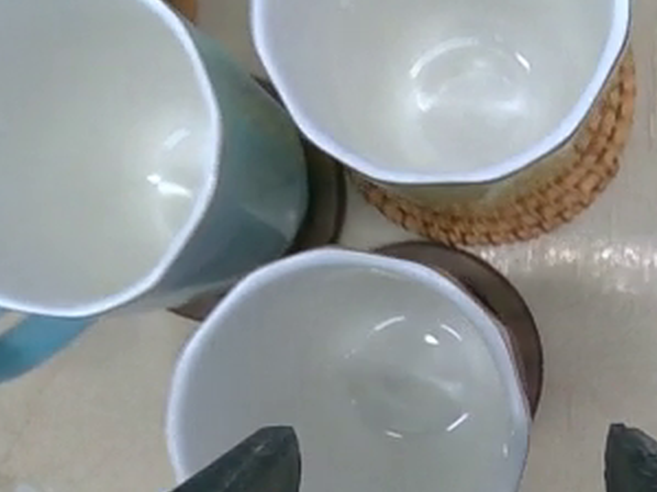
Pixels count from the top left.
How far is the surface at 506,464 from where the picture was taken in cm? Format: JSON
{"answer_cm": 18.9}
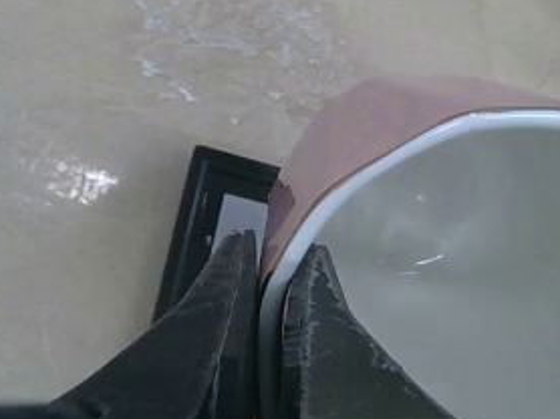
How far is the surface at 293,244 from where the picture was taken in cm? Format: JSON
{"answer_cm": 12.1}
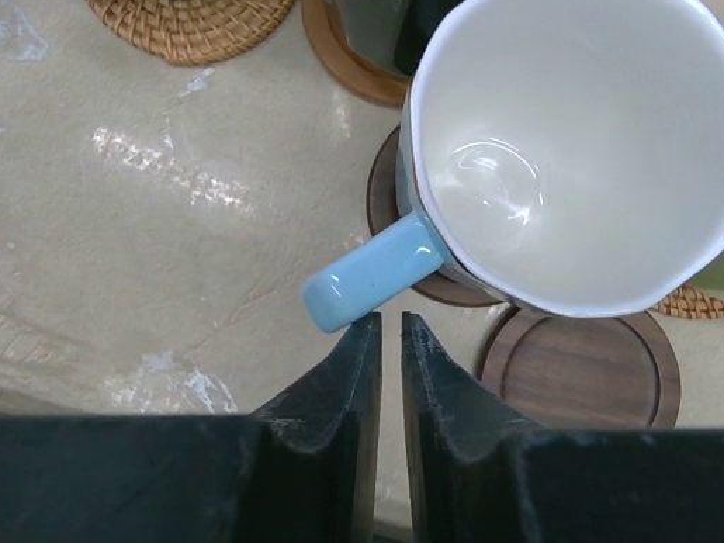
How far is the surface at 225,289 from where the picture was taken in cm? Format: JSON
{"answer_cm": 23.9}
